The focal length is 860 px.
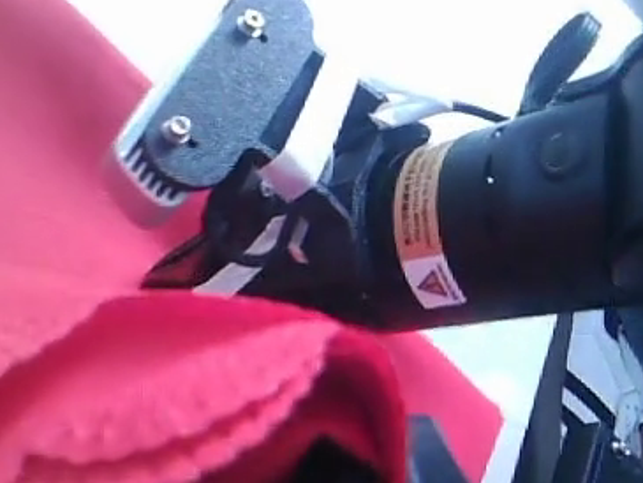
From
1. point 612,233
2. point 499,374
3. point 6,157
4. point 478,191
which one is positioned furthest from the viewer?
point 499,374

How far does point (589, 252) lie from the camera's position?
0.702 ft

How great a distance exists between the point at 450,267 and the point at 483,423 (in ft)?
0.609

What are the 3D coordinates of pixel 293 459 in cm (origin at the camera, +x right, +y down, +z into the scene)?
(-0.3, 2.5, 10.0)

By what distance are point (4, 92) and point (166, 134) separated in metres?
0.146

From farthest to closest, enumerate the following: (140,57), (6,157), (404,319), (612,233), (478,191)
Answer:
(140,57) > (6,157) > (404,319) > (478,191) > (612,233)

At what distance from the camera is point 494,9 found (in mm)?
563

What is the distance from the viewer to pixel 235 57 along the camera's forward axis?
0.741ft

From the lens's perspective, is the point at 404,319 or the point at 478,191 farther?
the point at 404,319

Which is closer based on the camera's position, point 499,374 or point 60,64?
point 60,64

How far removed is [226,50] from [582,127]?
9.3 cm

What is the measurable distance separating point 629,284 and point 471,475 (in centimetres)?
20.7

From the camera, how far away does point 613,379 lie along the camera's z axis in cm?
57.1

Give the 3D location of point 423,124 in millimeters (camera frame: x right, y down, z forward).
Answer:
(32, -37, 271)

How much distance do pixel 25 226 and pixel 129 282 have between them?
40 millimetres

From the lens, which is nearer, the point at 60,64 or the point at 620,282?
the point at 620,282

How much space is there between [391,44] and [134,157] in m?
0.305

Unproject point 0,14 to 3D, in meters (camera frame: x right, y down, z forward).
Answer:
(-0.122, -0.086, 0.342)

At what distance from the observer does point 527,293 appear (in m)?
0.235

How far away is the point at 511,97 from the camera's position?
1.779ft

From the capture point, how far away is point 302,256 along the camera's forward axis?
0.863 ft

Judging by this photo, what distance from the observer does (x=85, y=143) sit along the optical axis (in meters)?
0.337

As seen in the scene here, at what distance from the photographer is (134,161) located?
21.2 centimetres
